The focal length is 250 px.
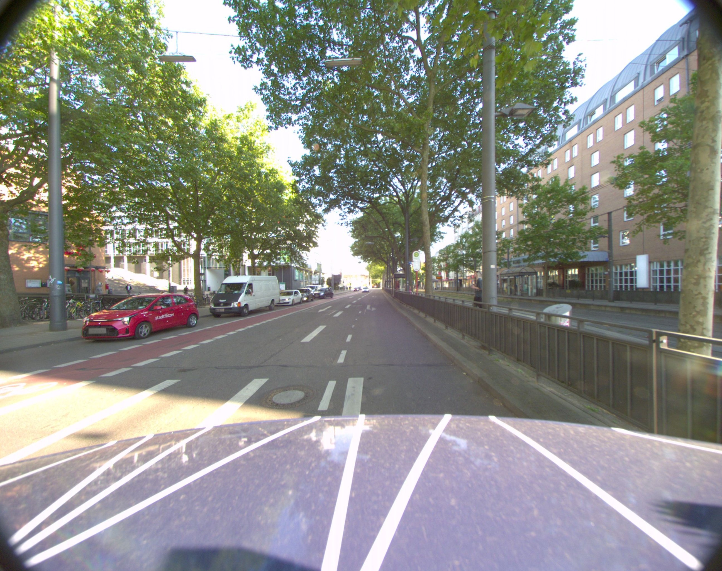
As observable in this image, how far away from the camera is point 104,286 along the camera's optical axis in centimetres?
3450

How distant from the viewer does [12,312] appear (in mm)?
10612

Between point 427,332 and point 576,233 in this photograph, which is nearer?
point 427,332

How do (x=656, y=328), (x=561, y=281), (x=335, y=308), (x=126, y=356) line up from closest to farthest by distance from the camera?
(x=126, y=356) < (x=656, y=328) < (x=335, y=308) < (x=561, y=281)

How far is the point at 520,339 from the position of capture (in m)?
3.89

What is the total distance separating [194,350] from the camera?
7321 mm

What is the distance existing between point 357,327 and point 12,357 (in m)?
10.0

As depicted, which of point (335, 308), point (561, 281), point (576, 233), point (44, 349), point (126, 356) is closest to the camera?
point (126, 356)

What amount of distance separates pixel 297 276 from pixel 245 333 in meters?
54.0

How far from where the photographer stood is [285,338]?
28.0 feet

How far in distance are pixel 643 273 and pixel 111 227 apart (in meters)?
50.6

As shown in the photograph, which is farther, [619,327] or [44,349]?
[619,327]

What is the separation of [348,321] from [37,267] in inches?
1489

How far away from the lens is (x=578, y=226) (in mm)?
23787

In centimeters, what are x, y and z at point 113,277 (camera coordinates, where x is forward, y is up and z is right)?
(5011, 209, -4919)

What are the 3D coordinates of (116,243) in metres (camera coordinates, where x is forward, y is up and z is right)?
(21.97, 3.85, -21.34)

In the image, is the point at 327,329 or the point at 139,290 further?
the point at 139,290

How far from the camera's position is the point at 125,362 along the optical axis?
622 cm

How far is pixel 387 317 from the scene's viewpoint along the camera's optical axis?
13042 millimetres

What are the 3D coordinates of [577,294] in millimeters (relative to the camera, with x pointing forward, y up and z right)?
(20975, -526, 17832)

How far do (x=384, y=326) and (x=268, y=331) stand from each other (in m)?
4.63

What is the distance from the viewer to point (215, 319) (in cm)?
1435

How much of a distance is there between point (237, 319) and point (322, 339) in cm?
853
